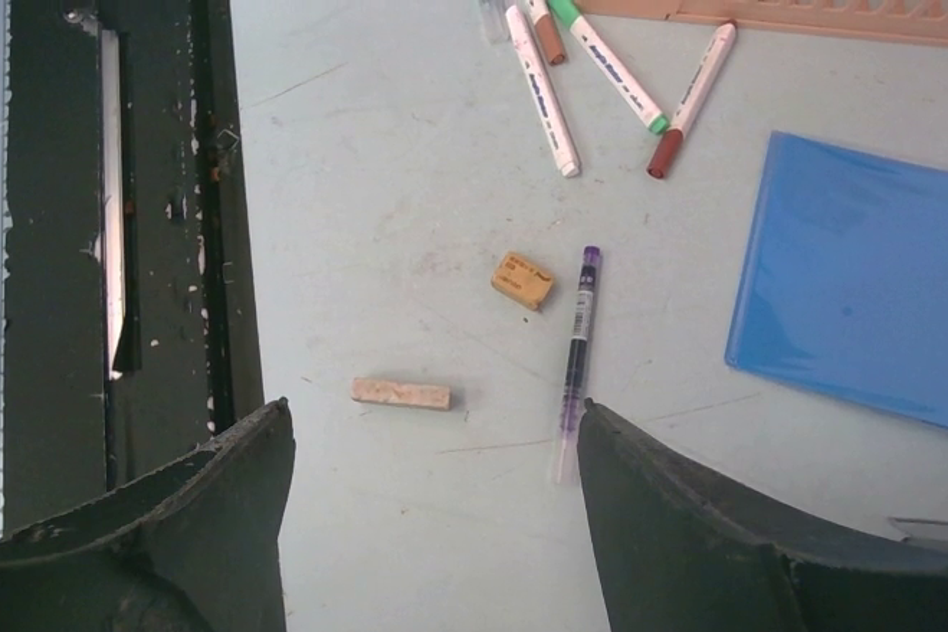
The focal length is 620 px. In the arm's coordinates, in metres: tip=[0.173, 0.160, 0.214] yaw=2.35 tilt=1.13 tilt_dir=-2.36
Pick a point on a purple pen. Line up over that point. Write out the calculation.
Purple pen: at (577, 356)
Going straight down, the gripper lands at: (433, 461)
Gap right in the image ~ 0.082 m
Gap up in the image ~ 0.059 m
Image right, in the arm's axes = (cos(yaw), sin(yaw)) = (cos(2.35), sin(2.35)) = (-0.703, 0.711)
Image up, in the arm's axes = (-sin(yaw), cos(yaw)) = (-0.711, -0.703)
Move = gap right * image right + gap up * image up = 0.082 * (-0.703, 0.711) + 0.059 * (-0.711, -0.703) = (-0.100, 0.017) m
Goal = tip + move = (0.173, 0.160) + (-0.100, 0.017) = (0.073, 0.177) m
Distance to move = sqrt((-0.100)**2 + 0.017**2) = 0.101 m
Lined up to begin with (within 0.02 m)? 0.101 >= 0.02, so no
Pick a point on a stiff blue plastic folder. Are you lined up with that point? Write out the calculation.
Stiff blue plastic folder: at (891, 313)
Going straight down, the gripper lands at: (433, 461)
Gap right in the image ~ 0.271 m
Gap up in the image ~ 0.087 m
Image right, in the arm's axes = (cos(yaw), sin(yaw)) = (cos(2.35), sin(2.35)) = (-0.703, 0.711)
Image up, in the arm's axes = (-sin(yaw), cos(yaw)) = (-0.711, -0.703)
Move = gap right * image right + gap up * image up = 0.271 * (-0.703, 0.711) + 0.087 * (-0.711, -0.703) = (-0.252, 0.132) m
Goal = tip + move = (0.173, 0.160) + (-0.252, 0.132) = (-0.079, 0.292) m
Distance to move = sqrt((-0.252)**2 + 0.132**2) = 0.284 m
Lined up (within 0.02 m)? 0.284 >= 0.02, so no
